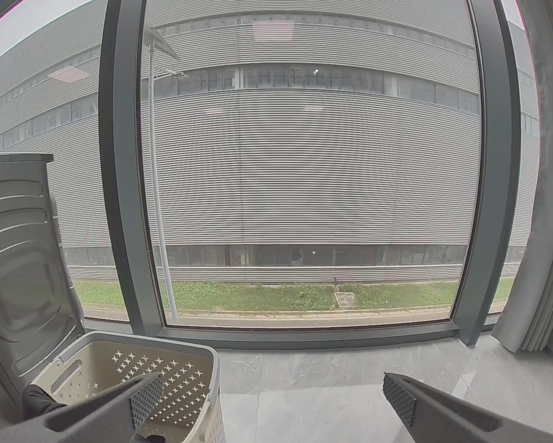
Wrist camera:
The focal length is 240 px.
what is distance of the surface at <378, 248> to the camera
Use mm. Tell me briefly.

920 mm from the camera.

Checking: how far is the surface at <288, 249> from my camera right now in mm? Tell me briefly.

Maybe 915 mm.

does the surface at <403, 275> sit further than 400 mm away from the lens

Yes

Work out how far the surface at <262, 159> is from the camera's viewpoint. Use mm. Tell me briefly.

It's about 851 mm away.

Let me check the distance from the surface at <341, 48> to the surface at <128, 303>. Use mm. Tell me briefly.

About 1245 mm.

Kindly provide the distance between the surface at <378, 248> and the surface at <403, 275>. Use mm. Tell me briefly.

Estimated: 189 mm.

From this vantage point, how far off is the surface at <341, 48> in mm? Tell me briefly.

Roughly 772 mm from the viewpoint.

